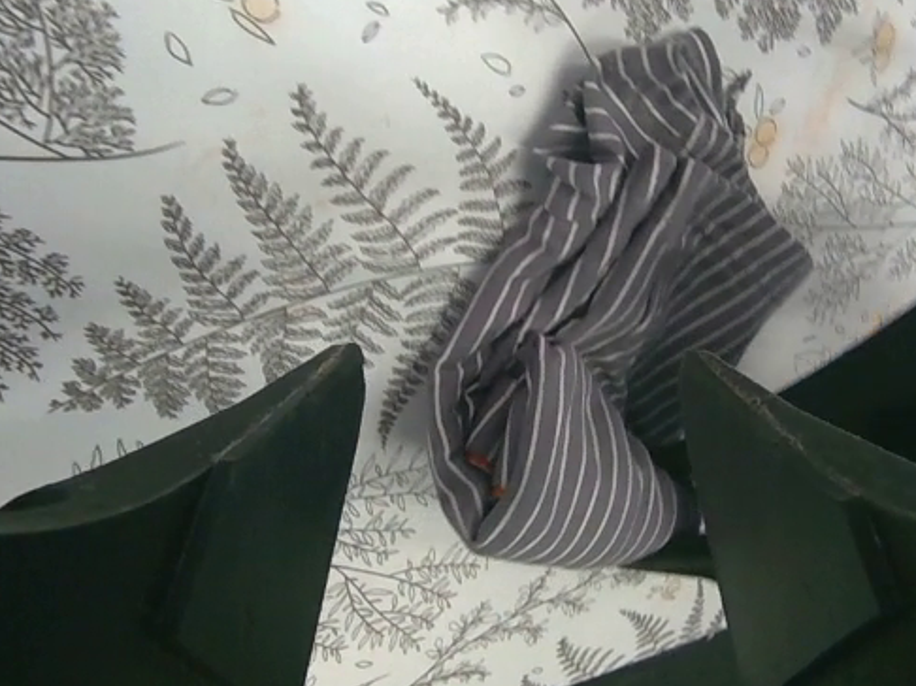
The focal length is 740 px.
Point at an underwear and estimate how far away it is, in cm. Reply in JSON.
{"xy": [598, 326], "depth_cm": 21.4}
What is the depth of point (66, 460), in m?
0.169
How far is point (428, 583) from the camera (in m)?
0.241
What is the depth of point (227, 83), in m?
0.158
